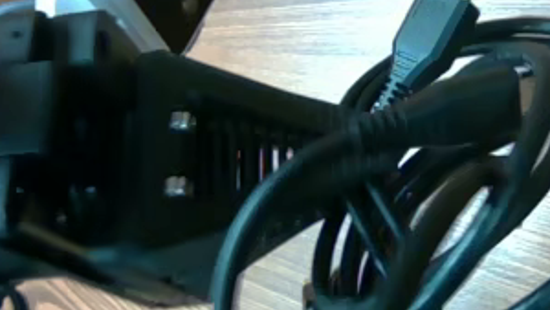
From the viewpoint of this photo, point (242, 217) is 6.6 inches away.
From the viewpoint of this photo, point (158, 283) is 7.3 inches away.
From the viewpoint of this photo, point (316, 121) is 7.1 inches away.
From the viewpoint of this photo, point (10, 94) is 6.5 inches away.
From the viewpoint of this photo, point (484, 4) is 14.3 inches away.
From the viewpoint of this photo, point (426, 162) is 6.7 inches away.
